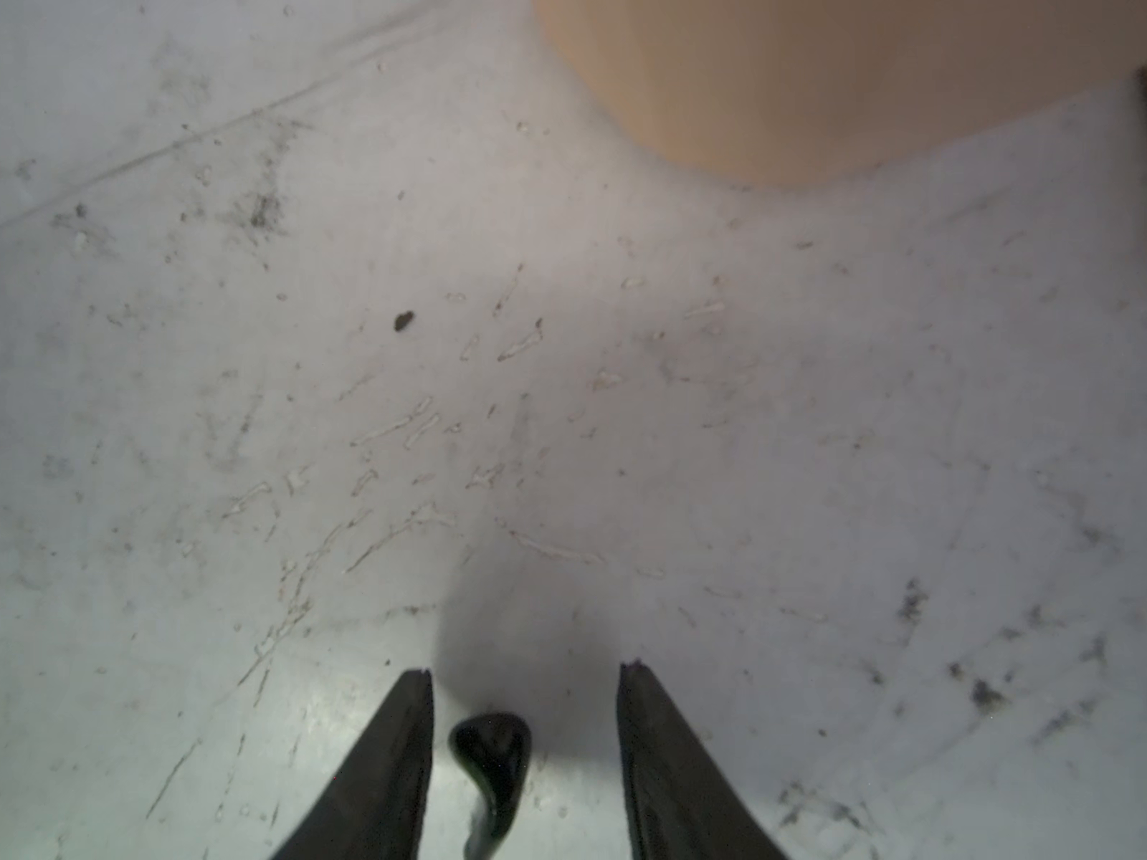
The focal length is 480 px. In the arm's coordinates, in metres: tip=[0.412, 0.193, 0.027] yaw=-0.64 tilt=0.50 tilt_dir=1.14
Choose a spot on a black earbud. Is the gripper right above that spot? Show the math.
Black earbud: at (493, 747)
Where the gripper would land: (518, 668)
Gap right in the picture ~ -0.004 m
Gap up in the picture ~ -0.013 m
Picture right, in the arm's axes = (cos(yaw), sin(yaw)) = (cos(-0.64), sin(-0.64)) = (0.802, -0.597)
Picture up, in the arm's axes = (-sin(yaw), cos(yaw)) = (0.597, 0.802)
Move = gap right * picture right + gap up * picture up = -0.004 * (0.802, -0.597) + (-0.013) * (0.597, 0.802) = (-0.011, -0.008) m
New position = tip + move = (0.412, 0.193) + (-0.011, -0.008) = (0.401, 0.185) m
Length of the move = sqrt((-0.011)**2 + (-0.008)**2) = 0.014 m
Lined up (within 0.02 m)? 0.014 < 0.02, so yes
